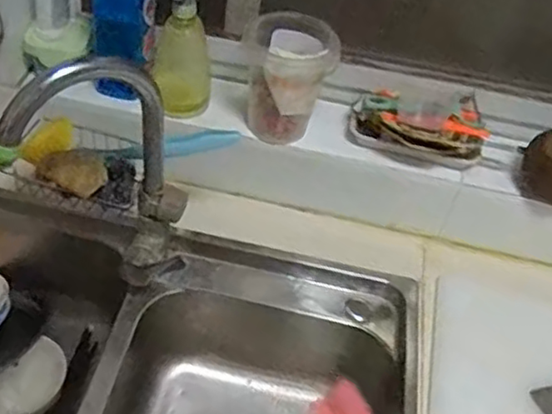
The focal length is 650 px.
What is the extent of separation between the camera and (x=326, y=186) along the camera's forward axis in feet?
3.198

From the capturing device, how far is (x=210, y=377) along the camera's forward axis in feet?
3.101

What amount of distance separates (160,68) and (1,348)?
45.1 cm

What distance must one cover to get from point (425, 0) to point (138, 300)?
0.703 metres

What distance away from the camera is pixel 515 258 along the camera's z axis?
979mm

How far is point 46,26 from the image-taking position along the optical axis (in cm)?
89.6

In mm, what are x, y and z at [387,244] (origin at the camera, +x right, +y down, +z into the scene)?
(153, 52, 932)

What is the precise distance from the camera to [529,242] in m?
0.963

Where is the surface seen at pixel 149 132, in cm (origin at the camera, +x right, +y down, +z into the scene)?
(-13.8, -8.0, 69.0)

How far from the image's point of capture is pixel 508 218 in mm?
935

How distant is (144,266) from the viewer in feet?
2.571

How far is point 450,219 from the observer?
37.58 inches

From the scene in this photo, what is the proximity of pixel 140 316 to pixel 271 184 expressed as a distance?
29.4cm

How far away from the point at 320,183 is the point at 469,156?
210mm

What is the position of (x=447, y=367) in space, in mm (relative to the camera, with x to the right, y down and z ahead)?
(203, 193, 805)

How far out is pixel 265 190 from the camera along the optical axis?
1.000 meters
